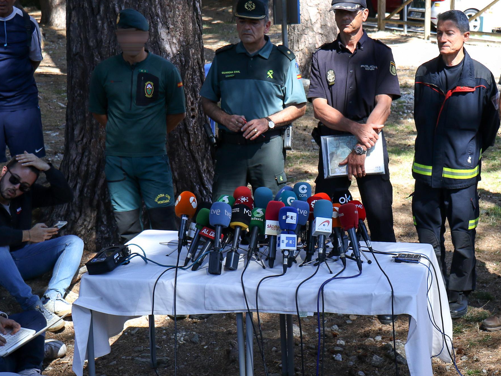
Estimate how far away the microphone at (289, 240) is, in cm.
345.9
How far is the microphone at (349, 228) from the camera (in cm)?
367.8
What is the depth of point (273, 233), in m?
3.568
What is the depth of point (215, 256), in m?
3.615
